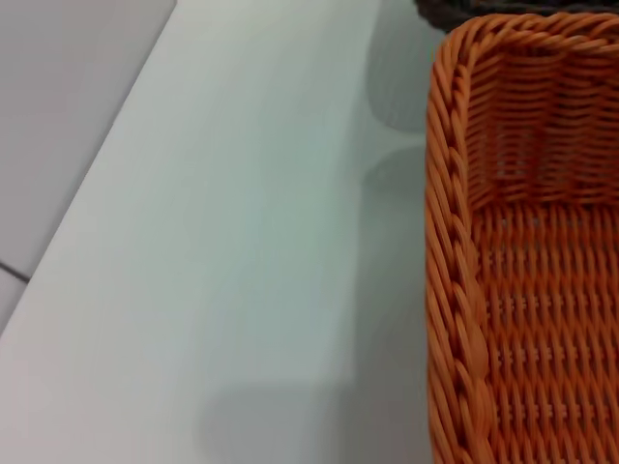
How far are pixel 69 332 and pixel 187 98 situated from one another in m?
0.19

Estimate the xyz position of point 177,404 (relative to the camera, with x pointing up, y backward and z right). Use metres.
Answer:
(-0.100, -0.349, -0.074)

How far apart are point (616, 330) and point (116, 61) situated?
1.228 ft

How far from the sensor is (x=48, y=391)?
0.37 meters

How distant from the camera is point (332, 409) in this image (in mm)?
331

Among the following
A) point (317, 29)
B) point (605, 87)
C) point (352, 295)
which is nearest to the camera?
point (605, 87)

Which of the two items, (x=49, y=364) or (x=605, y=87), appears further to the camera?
(x=49, y=364)

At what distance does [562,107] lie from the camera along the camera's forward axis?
0.30 meters

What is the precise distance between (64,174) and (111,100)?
0.07 meters

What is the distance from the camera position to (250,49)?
0.46m

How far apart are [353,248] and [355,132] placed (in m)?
0.09

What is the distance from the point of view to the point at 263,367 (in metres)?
0.35

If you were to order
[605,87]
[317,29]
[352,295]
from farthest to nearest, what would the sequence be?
[317,29]
[352,295]
[605,87]

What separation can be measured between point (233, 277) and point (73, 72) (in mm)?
180

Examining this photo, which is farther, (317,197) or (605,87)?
(317,197)

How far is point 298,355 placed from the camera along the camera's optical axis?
347mm

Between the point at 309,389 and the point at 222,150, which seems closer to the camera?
the point at 309,389

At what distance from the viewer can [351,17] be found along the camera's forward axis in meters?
0.45

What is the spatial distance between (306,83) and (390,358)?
0.692 feet

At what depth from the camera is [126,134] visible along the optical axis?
44.4 cm

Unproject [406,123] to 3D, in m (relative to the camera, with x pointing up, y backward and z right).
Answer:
(0.076, -0.402, 0.071)

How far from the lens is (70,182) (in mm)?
422

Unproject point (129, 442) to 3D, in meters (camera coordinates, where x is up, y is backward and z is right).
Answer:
(-0.120, -0.344, -0.101)
